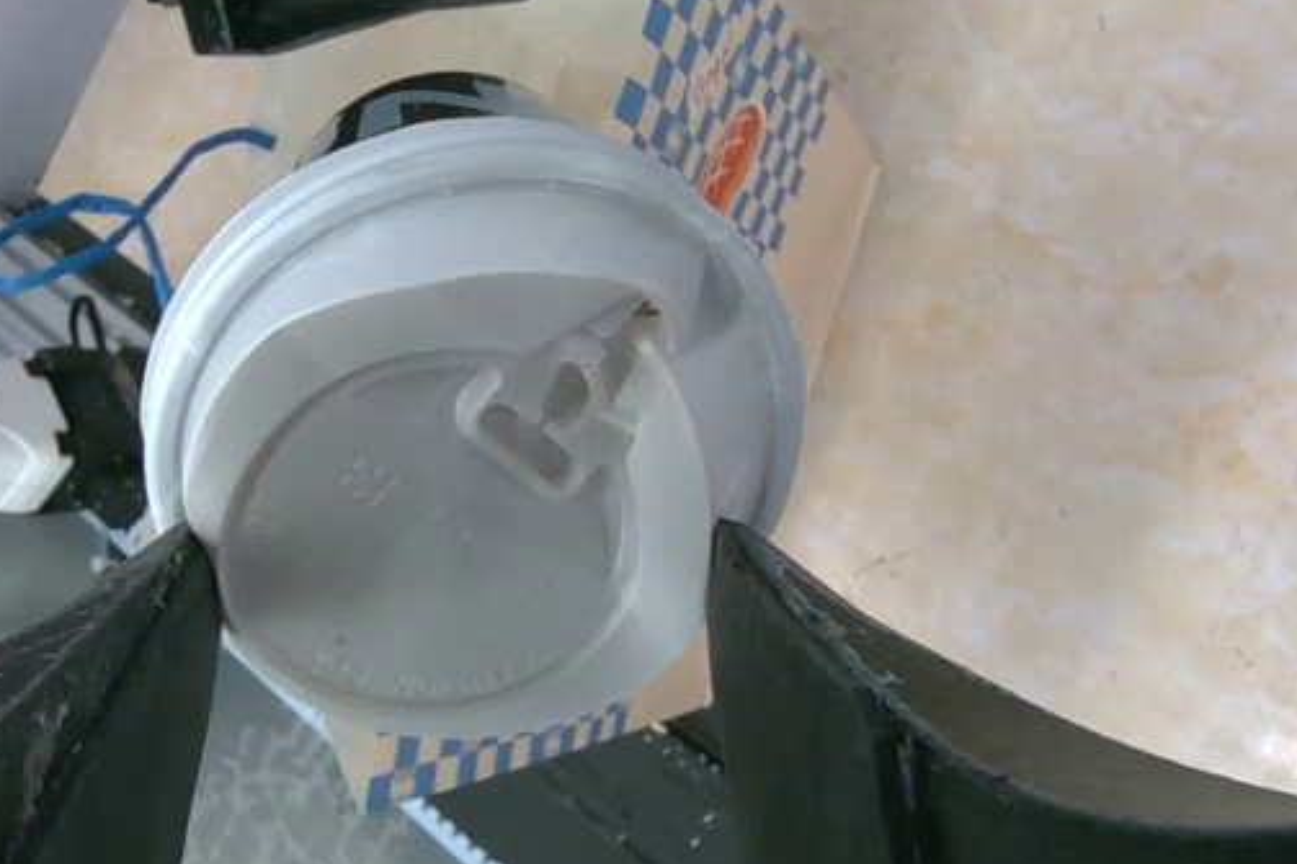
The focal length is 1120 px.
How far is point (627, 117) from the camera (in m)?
0.316
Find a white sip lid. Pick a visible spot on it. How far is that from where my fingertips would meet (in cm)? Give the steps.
Where the fingertips would meet: at (468, 543), depth ≈ 14.9 cm
White sip lid: at (470, 393), depth ≈ 13.1 cm
Ahead = object depth − fingertip depth = 13.1 − 14.9 = -1.8 cm
Right of the fingertips ≈ 0.1 cm
Down from the fingertips ≈ -2.0 cm
Distance = √(ahead² + right² + down²) = √((-1.8)² + 0.1² + (-2.0)²) = 2.7 cm
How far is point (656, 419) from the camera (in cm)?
13.6
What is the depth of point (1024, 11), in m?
0.523
